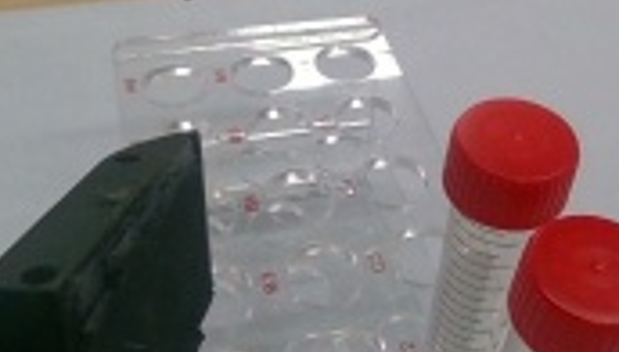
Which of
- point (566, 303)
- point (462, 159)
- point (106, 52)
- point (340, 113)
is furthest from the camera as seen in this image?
point (106, 52)

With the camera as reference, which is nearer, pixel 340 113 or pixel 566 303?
pixel 566 303

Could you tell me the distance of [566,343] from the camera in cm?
10.2

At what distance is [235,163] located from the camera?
0.654 ft

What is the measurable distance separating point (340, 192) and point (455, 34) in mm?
190

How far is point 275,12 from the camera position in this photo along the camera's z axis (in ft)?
1.209

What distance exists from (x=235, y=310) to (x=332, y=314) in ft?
0.067

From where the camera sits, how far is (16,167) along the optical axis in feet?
0.972

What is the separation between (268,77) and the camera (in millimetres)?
223

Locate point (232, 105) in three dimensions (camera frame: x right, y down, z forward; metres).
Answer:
(-0.020, -0.019, 0.214)

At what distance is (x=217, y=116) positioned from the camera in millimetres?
211

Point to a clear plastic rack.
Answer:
(268, 278)

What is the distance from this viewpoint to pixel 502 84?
0.333 m

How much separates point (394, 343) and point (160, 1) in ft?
0.839

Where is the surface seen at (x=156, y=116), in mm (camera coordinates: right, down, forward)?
(-39, -16, 212)

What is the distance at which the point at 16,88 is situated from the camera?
32.8 cm

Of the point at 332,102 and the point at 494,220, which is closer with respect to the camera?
the point at 494,220

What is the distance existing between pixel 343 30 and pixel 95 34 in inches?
6.15
